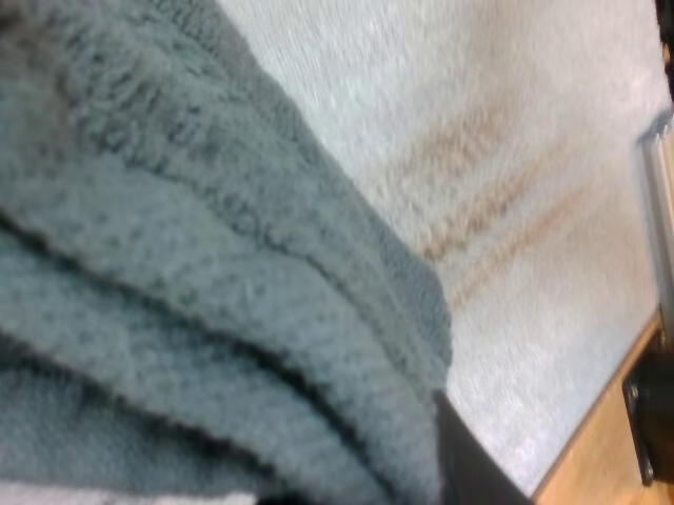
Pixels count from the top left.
What's the as-the-crow-flies distance from the spot at pixel x=565, y=40 to the spot at pixel x=174, y=182 (mm)? Reply in plain English. They're about 294 millimeters apart.
Of the spot at pixel x=483, y=335 and the spot at pixel x=88, y=184, which sits deeper in the scene? Reply in plain English. The spot at pixel x=483, y=335 is the more distant one.
Compute the depth of the spot at pixel x=335, y=140 in camera coordinates. I need it in mm. Reply in plain English. Maybe 231 millimeters.
Find the depth of the spot at pixel x=421, y=216. I need it in mm. Reply in plain English. Approximately 268 millimeters.
Checking: how far is the spot at pixel x=335, y=140 from the spot at pixel x=483, y=335 (mm)? Reply in plain English. Straight line: 129 millimeters.
